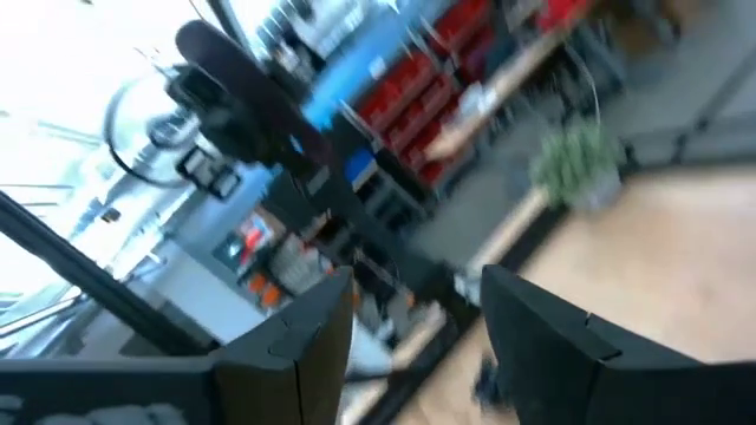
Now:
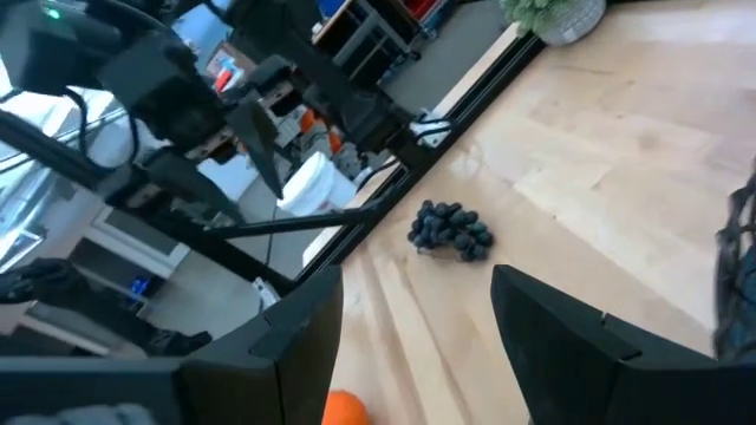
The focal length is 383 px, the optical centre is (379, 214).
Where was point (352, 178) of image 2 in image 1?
[375, 333]
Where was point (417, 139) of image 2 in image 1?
[465, 297]
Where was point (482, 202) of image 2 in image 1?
hidden
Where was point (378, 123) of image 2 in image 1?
[428, 278]
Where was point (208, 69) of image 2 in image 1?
[241, 229]
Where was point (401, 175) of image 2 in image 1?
[447, 328]
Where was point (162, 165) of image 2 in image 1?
hidden
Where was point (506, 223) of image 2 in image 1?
hidden
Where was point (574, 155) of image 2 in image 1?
[630, 307]
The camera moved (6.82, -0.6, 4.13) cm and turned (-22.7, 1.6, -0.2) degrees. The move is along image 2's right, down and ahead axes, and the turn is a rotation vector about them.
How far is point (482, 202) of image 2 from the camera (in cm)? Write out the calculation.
In image 1: hidden, so can't triangulate
Depth by eye ≈ 51.8 cm
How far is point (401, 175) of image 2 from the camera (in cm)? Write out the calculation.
In image 1: (447, 328)
Lens distortion: small
With the camera's turn undone = (447, 328) rotated by (22.7, -1.6, 0.2) degrees = (434, 173)
Parallax in x = 434 - 401 = 33 px
Pixels from centre = 434 - 379 = 55 px
Depth = (focal length × move right - pixels from centre × move ahead) / parallax = (383 × 6.82 - 55 × 4.13) / 33 = (2612.06 - 227.15) / 33 = 2384.91 / 33 = 72.3 cm
